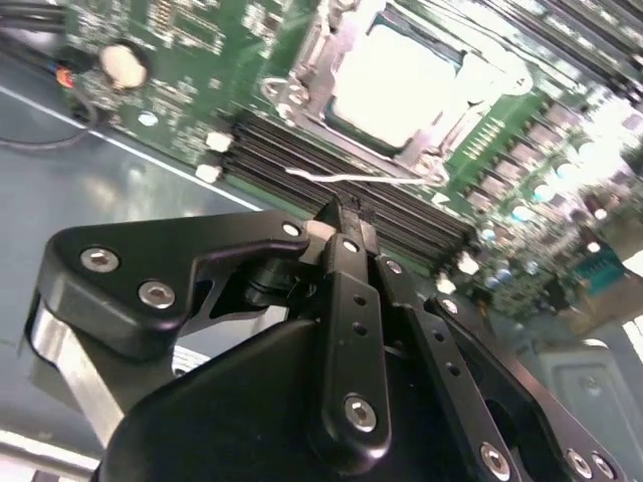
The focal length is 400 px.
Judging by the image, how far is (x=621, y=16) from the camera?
14.7cm

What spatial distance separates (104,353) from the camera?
0.066m

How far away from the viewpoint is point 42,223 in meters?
0.163

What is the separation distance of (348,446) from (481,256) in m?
0.175

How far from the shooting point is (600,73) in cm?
16.1

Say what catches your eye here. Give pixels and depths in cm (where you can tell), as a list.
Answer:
- loose wire lever [352,178]
- chip [397,81]: 16.9 cm
- cover [313,51]: 16.8 cm

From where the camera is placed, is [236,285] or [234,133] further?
[234,133]

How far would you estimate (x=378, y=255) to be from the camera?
0.421ft

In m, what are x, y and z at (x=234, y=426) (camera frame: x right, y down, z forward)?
(-0.013, 0.028, 0.059)

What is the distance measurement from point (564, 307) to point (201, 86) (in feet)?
0.739

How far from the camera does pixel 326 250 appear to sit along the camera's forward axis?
4.56 inches

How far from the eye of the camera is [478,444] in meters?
0.066

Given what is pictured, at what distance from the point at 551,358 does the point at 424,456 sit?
0.574ft

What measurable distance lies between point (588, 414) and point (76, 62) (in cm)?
28.8

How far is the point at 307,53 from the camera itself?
169 millimetres

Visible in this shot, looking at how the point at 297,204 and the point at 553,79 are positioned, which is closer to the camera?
the point at 553,79

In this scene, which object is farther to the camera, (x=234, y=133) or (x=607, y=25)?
(x=234, y=133)

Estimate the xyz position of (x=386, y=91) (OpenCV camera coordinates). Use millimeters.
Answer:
(29, -64, 172)
